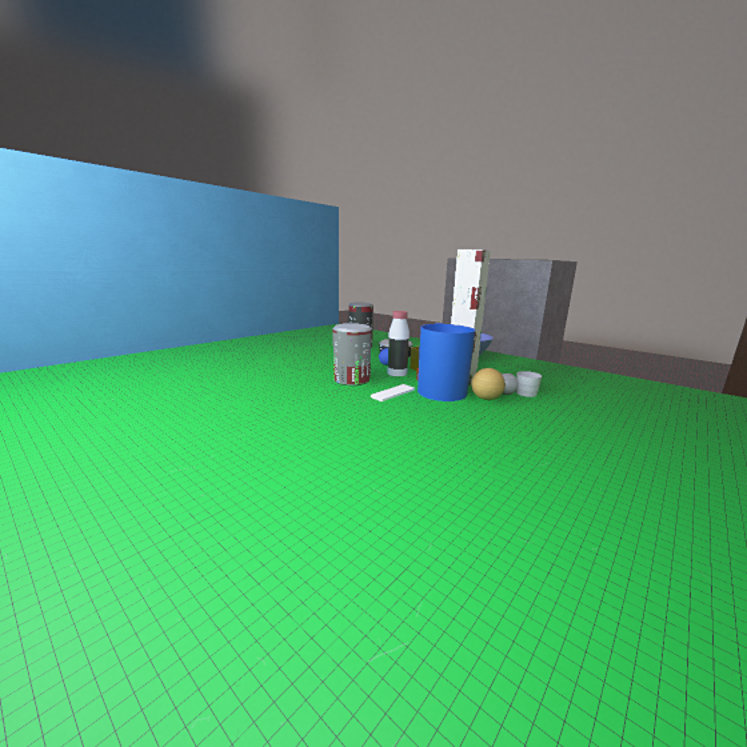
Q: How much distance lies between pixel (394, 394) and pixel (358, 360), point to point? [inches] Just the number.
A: 4
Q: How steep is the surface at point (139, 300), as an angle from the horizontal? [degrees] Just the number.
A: 90
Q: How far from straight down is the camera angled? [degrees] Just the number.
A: 73
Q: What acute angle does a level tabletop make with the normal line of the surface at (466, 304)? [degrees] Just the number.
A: 0
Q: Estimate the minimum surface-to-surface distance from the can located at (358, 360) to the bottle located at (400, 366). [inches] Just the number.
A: 2
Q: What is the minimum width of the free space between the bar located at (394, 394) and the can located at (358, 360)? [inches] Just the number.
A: 2
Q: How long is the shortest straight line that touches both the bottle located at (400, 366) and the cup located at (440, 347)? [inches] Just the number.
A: 3
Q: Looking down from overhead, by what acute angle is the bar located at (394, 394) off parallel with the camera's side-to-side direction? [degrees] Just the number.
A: 45
